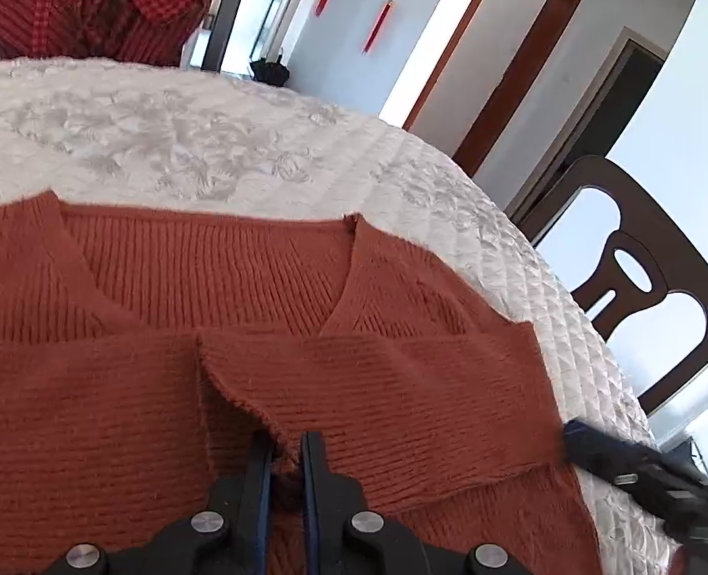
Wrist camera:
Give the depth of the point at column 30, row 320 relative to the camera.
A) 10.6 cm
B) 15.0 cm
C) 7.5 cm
A
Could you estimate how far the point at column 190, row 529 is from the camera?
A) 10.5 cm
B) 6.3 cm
B
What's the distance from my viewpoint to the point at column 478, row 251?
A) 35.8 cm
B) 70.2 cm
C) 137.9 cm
A
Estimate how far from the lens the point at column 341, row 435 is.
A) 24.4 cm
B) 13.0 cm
B
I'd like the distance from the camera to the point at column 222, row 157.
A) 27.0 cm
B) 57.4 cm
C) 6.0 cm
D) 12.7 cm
A
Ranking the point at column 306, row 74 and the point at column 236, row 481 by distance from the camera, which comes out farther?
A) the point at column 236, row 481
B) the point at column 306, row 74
B
